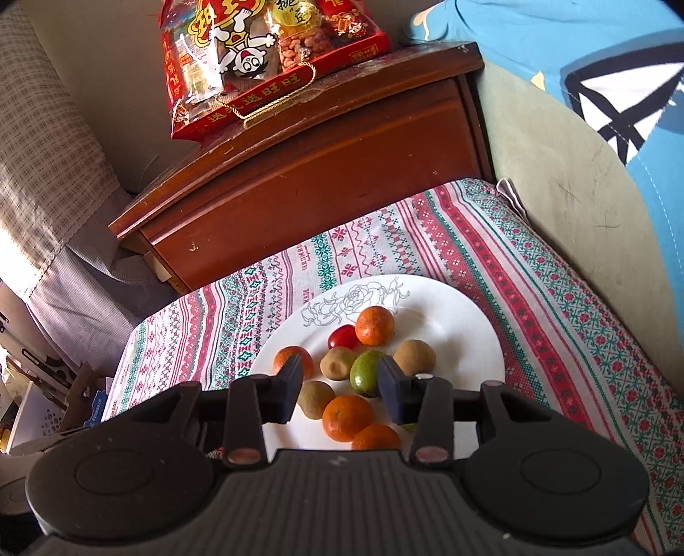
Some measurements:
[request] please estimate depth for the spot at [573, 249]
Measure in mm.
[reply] That's 211 millimetres.
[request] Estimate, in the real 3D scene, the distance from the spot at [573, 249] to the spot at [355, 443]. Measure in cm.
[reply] Somewhere around 22.6 centimetres.
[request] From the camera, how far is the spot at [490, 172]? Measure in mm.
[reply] Somewhere near 334 millimetres.
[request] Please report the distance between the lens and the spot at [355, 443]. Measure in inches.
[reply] 6.8 inches, roughly.
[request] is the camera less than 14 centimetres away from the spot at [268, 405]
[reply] yes
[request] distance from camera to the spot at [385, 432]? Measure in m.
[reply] It's 0.169 metres away.
